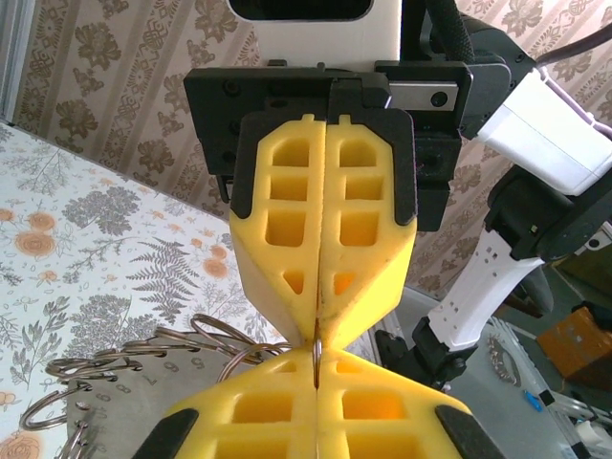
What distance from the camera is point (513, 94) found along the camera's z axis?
259mm

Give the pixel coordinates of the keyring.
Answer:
(316, 351)

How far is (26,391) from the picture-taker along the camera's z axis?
335 mm

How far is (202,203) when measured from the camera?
765mm

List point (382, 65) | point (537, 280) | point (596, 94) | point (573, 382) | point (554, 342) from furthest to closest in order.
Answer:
point (554, 342)
point (573, 382)
point (537, 280)
point (596, 94)
point (382, 65)

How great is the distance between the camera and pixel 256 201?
101mm

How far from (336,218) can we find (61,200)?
1.819 ft

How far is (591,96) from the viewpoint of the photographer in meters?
0.70

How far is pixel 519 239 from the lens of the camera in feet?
1.36

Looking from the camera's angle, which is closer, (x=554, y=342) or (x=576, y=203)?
(x=576, y=203)

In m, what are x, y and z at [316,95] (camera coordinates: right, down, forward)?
(0.002, -0.046, 0.128)

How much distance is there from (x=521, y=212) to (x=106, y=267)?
19.90 inches

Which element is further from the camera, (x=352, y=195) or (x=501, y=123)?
(x=501, y=123)

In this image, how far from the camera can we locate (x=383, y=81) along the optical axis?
0.394ft

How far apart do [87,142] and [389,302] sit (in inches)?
29.01

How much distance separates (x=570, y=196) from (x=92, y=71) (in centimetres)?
70.3

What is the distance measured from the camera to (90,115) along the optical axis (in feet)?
2.13

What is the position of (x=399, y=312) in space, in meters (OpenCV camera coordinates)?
(0.197, 0.179, 0.814)
